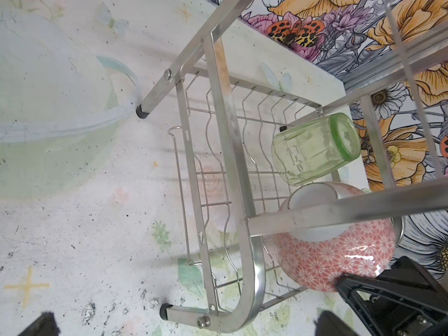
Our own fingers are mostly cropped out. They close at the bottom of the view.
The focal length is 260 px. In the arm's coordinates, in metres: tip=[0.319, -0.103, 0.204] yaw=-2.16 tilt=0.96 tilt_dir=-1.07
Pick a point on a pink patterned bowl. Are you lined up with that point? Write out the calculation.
Pink patterned bowl: pixel (358, 253)
Spot straight below the gripper: (69, 301)
Gap right in the picture: about 0.202 m
Gap up in the picture: about 0.036 m
Picture right, in the arm's axes = (cos(yaw), sin(yaw)) = (cos(-2.16), sin(-2.16)) = (-0.556, -0.831)
Picture up, in the arm's axes = (-sin(yaw), cos(yaw)) = (0.831, -0.556)
Move = gap right * picture right + gap up * picture up = 0.202 * (-0.556, -0.831) + 0.036 * (0.831, -0.556) = (-0.082, -0.188) m
New position = tip + move = (0.319, -0.103) + (-0.082, -0.188) = (0.237, -0.291) m
Distance to move = sqrt((-0.082)^2 + (-0.188)^2) = 0.205 m
Lined up (within 0.02 m)? 0.205 >= 0.02, so no
